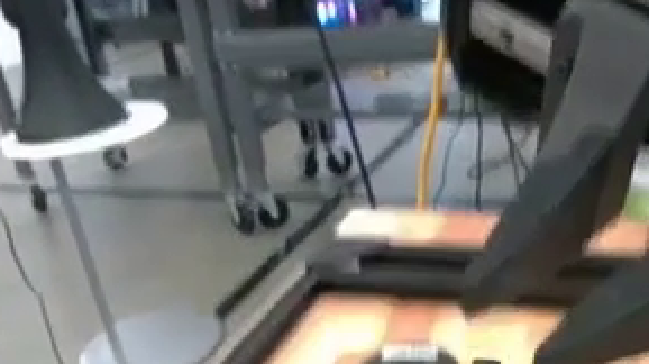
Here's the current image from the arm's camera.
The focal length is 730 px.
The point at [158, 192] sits 325 cm from the camera.
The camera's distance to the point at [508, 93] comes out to 23 cm.
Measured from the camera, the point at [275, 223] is 269 cm away.
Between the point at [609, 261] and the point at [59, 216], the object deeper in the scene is the point at [59, 216].
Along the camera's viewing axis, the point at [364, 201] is 279 cm out.
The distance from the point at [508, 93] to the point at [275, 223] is 247 cm.
